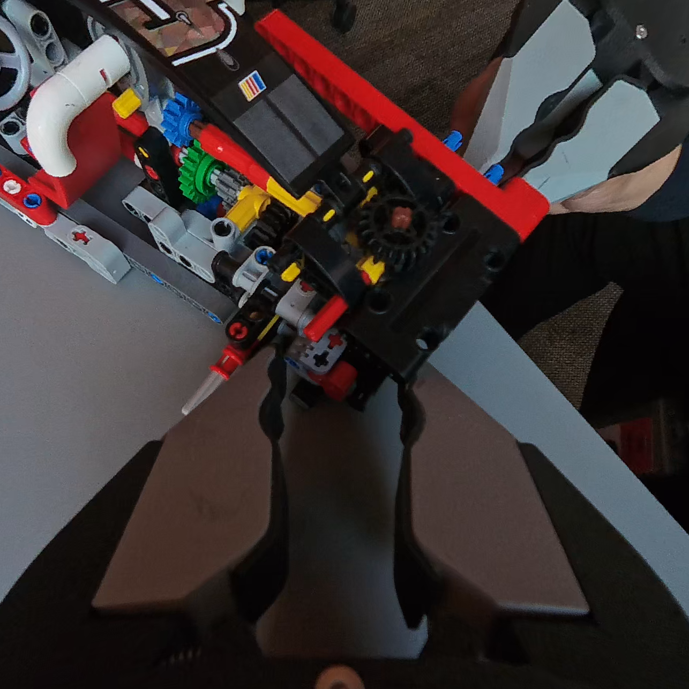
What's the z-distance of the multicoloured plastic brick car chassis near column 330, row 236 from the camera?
about 4.4 in
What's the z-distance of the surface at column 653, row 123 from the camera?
about 7.7 in
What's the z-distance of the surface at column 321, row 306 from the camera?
about 4.8 in
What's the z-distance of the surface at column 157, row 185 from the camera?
about 5.8 in
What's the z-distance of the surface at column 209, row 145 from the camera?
about 5.0 in
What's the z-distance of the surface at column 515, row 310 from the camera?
about 21.5 in
